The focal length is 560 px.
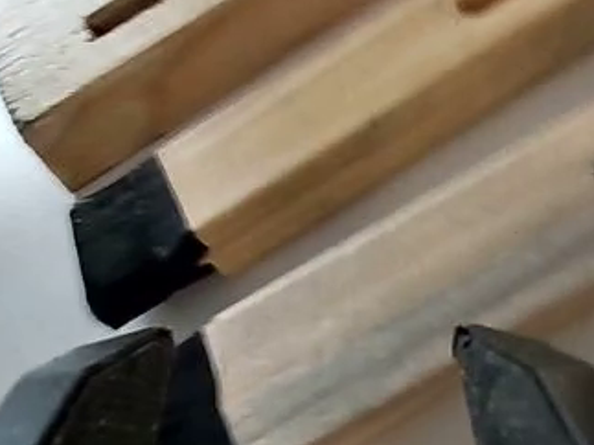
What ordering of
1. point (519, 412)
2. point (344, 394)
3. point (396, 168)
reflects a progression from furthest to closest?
point (396, 168) > point (344, 394) > point (519, 412)

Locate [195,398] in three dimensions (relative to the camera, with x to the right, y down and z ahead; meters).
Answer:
(-0.021, 0.036, 0.112)

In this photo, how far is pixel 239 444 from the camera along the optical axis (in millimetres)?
103

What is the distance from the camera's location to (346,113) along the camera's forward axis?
0.450 feet

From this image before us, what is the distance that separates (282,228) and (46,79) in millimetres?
76

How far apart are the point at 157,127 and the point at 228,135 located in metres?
0.034

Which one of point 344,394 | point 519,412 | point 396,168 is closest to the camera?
point 519,412

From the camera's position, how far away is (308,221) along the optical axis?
142 millimetres

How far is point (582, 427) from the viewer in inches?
2.28

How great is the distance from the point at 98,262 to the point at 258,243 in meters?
0.038

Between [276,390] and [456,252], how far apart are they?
0.152ft

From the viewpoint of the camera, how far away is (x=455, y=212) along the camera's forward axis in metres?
0.119

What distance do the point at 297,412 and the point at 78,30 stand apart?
0.416 ft

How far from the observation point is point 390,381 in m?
0.102

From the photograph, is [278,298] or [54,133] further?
[54,133]

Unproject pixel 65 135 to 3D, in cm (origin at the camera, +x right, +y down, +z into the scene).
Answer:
(-6.1, -2.2, 15.7)

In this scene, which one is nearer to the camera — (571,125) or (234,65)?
(571,125)

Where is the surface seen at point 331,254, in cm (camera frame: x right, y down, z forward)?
(0.8, 0.7, 12.3)

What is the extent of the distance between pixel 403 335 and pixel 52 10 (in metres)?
0.144

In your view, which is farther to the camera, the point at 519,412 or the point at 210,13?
the point at 210,13

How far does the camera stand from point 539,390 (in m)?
0.065

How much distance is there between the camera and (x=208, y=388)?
0.112 meters

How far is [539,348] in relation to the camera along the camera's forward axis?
7.7 cm
